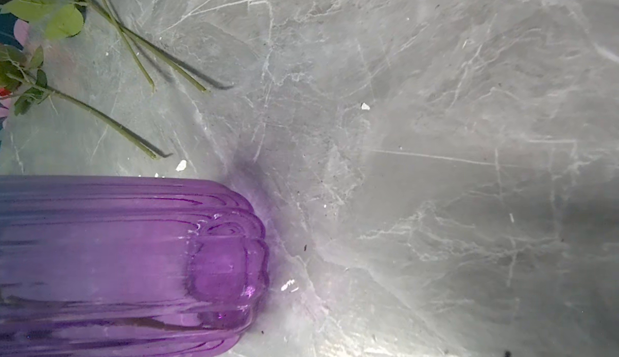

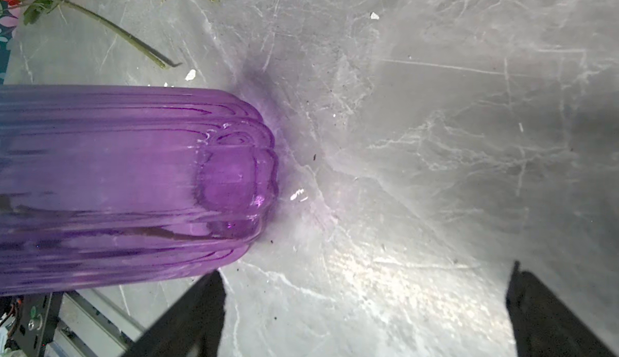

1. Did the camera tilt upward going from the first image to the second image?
no
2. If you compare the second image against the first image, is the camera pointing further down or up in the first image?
up
